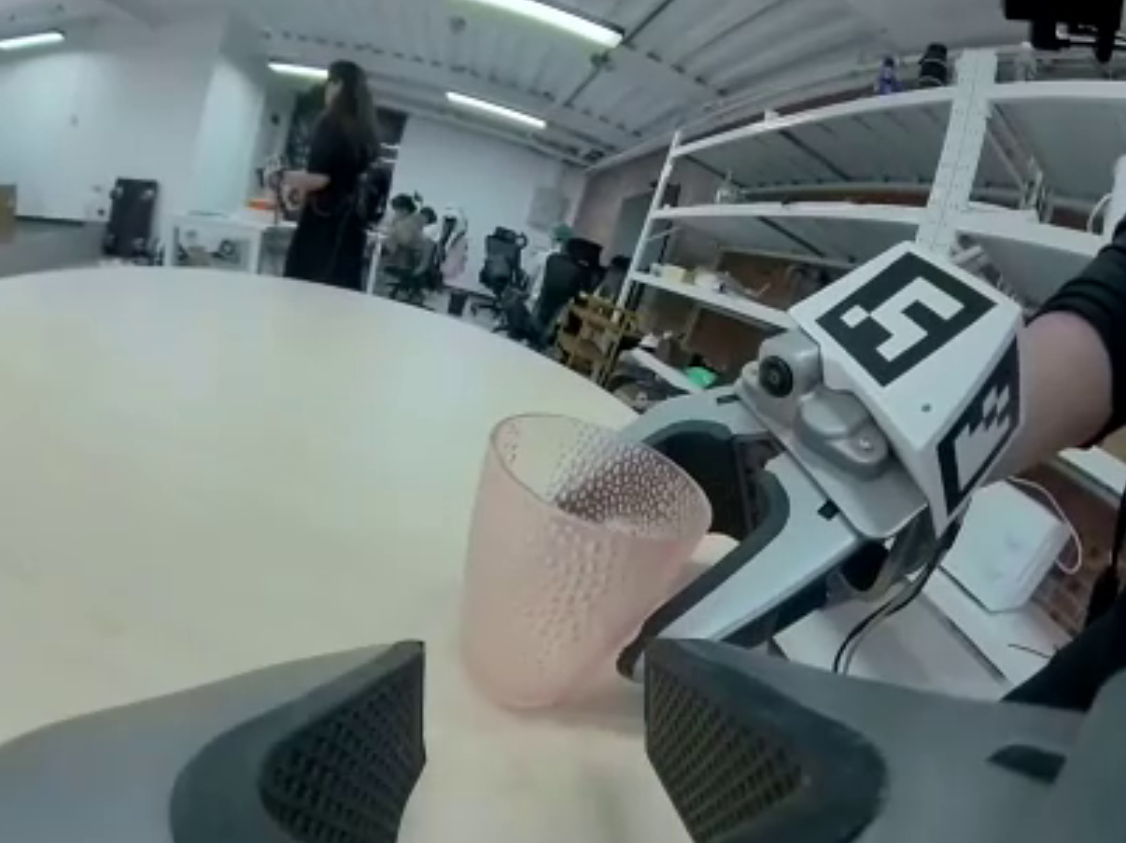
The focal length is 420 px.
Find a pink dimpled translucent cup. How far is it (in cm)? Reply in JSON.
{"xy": [617, 555], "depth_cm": 12.2}
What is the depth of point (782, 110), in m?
2.302
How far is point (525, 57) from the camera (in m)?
3.522
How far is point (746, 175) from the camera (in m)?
2.308
